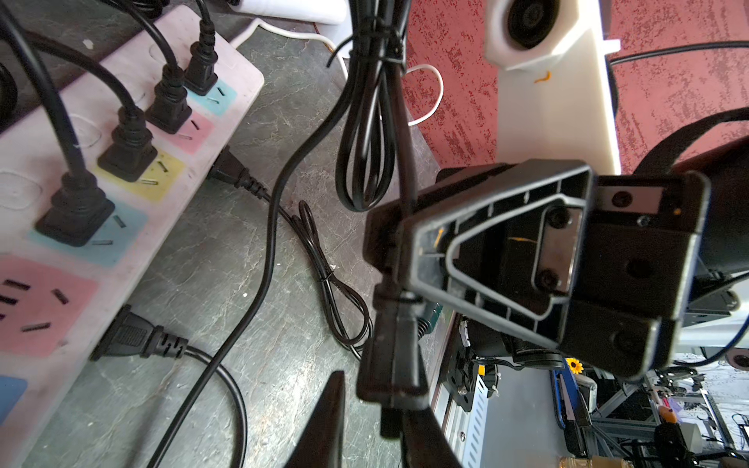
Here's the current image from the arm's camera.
Relative to my fingers, the power strip at column 66, row 286 is on my left.
My fingers reach the black plug at column 201, row 78 once I move 12.6 cm to the left, 9.5 cm up and 16.0 cm forward.
The forward distance from the fingertips along the approach axis to the power strip at column 66, row 286 is 4.0 cm.
Seen from the wrist camera, the power strip at column 66, row 286 sits off the gripper axis vertically, at 0.9 cm up.
